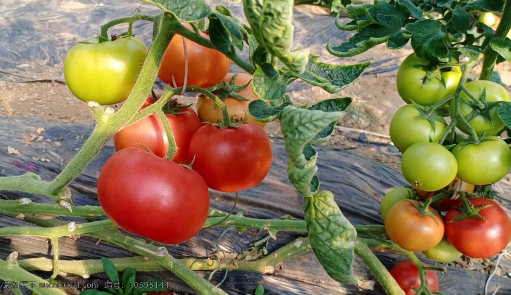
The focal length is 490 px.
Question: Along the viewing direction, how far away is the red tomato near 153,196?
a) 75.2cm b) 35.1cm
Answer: b) 35.1cm

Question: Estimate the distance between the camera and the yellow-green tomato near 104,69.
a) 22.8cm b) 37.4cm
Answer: b) 37.4cm

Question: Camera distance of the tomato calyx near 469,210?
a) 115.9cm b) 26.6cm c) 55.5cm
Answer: c) 55.5cm

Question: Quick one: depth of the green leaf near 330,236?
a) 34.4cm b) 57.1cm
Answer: a) 34.4cm

